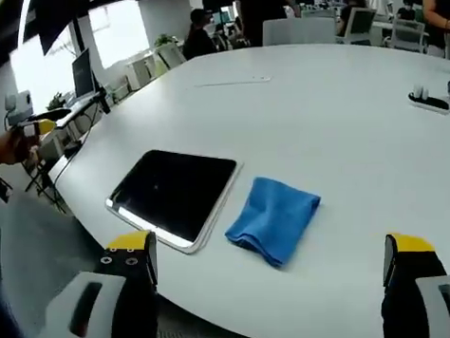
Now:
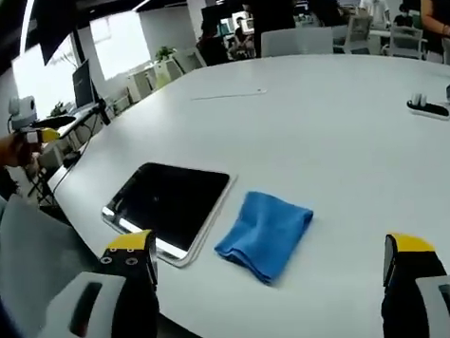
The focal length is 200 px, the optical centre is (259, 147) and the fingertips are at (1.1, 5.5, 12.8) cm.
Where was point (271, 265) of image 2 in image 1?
[281, 249]
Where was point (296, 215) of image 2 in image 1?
[304, 201]
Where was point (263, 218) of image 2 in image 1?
[272, 204]
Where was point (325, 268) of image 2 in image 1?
[332, 253]
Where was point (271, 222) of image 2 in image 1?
[280, 207]
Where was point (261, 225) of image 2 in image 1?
[270, 210]
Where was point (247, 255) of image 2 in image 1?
[258, 240]
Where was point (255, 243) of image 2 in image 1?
[266, 227]
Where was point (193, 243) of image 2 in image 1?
[201, 230]
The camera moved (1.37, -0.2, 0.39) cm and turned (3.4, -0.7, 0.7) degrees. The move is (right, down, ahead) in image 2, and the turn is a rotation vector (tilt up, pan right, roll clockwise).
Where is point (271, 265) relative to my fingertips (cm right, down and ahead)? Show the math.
Match in image 1: (281, 249)
Lens distortion: large, but it mostly cancels out here
Without the rotation = (281, 249) rotated by (-3.4, 0.7, -0.7) degrees = (286, 264)
Parallax in x = 286 - 271 = 15 px
Pixels from centre = 286 - 259 = 27 px
Depth = (focal length × move right - pixels from centre × move ahead) / parallax = (200 × 1.37 - 27 × 0.39) / 15 = (274 - 10.53) / 15 = 263.47 / 15 = 17.6 cm
Right of the camera ≈ 1.3 cm
Down from the camera ≈ 11.9 cm
Offset = (right, down, depth) - fingertips = (1.3, 11.9, 17.6) - (1.1, 5.5, 12.8) = (0.2, 6.4, 4.8) cm
Between the fingers? no
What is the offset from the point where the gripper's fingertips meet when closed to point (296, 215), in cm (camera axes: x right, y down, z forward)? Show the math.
Match in image 1: (304, 201)
Lens distortion: small
Without the rotation = (304, 201) rotated by (-3.4, 0.7, -0.7) degrees = (308, 214)
Parallax in x = 308 - 296 = 12 px
Pixels from centre = 308 - 259 = 49 px
Depth = (focal length × move right - pixels from centre × move ahead) / parallax = (200 × 1.37 - 49 × 0.39) / 12 = (274 - 19.11) / 12 = 254.89 / 12 = 21.2 cm
Right of the camera ≈ 4.2 cm
Down from the camera ≈ 7.7 cm
Offset = (right, down, depth) - fingertips = (4.2, 7.7, 21.2) - (1.1, 5.5, 12.8) = (3.1, 2.2, 8.4) cm
Between the fingers? no
